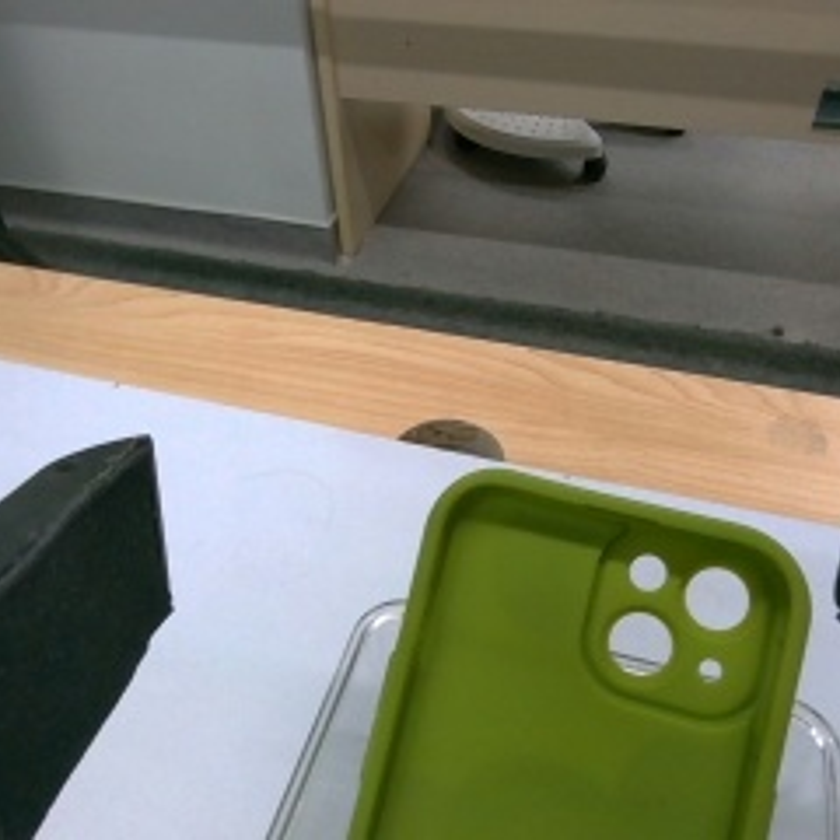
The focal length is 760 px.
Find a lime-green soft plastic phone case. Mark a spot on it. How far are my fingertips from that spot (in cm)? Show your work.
Where the fingertips would meet: pixel (491, 463), depth ≈ 11.2 cm
Lime-green soft plastic phone case: pixel (551, 740), depth ≈ 15.4 cm
Ahead = object depth - fingertip depth = 15.4 - 11.2 = 4.2 cm
Right of the fingertips ≈ 1.5 cm
Down from the fingertips ≈ 5.9 cm
Total distance = √(ahead² + right² + down²) = √(4.2² + 1.5² + 5.9²) = 7.4 cm
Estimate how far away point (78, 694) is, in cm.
7.5
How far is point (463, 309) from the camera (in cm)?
144.6
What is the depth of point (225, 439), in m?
0.313
